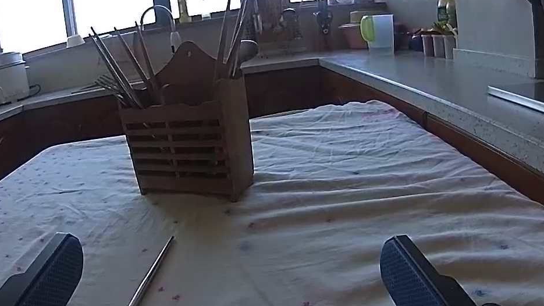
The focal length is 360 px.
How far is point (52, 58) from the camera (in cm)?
207.1
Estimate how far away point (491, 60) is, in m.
0.706
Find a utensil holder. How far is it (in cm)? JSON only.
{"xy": [184, 149], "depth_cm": 41.4}
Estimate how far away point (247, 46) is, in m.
0.421
